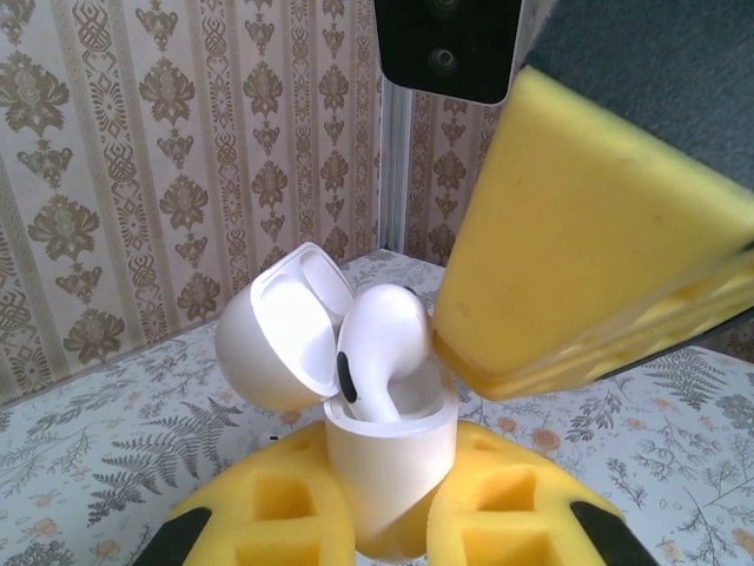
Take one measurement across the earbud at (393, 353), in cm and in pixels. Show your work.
True span ≈ 1.4 cm
Edge pixels: (338, 353), (428, 353)
Apparent span = 428 − 338 = 90 px
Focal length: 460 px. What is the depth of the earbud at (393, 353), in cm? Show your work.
Depth = focal length × true span / apparent span = 460 × 1.4 / 90 = 7.2 cm
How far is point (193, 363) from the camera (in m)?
0.545
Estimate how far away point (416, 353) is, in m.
0.069
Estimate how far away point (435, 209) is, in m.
0.889
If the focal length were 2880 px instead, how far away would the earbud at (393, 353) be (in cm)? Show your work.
Depth = focal length × true span / apparent span = 2880 × 1.4 / 90 = 44.8 cm
